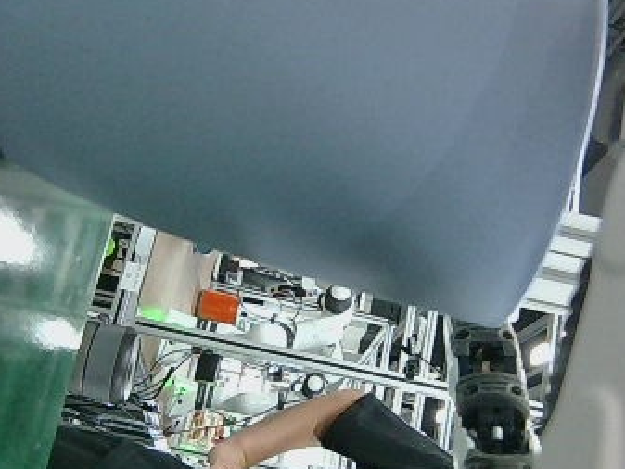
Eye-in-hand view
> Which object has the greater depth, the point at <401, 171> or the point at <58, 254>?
The point at <58, 254>.
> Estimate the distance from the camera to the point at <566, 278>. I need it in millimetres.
~536 mm.
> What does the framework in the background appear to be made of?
Metal
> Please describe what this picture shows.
A large, smooth, bluish-grey object fills the upper part of the view, with a shiny green object at the left and a person's arm, robotic equipment and metal framing behind.
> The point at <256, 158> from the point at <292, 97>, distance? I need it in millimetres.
~13 mm.
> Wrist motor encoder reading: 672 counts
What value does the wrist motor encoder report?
672 counts
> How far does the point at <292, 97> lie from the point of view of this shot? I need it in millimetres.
~143 mm.
